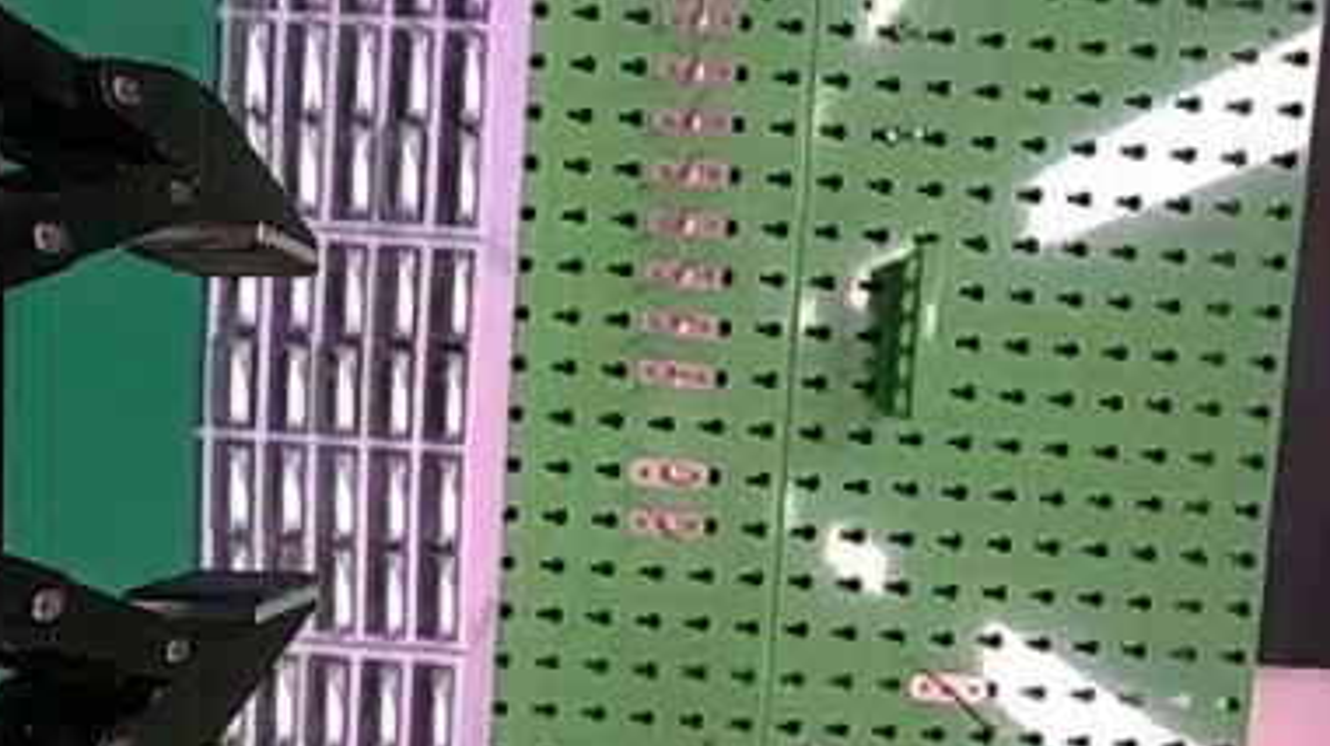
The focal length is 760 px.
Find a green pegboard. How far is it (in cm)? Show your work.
Location: (918, 635)
Edge pixels: (514, 398), (1276, 435)
Apparent size = sqrt((1276 - 514)**2 + (435 - 398)**2) = 763 px
Real size ~ 75.6 cm
Depth = focal length * real size / apparent size = 760 * 75.6 / 763 = 75.3 cm
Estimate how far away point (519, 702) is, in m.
0.76
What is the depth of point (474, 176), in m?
0.59
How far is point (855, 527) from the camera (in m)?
0.75
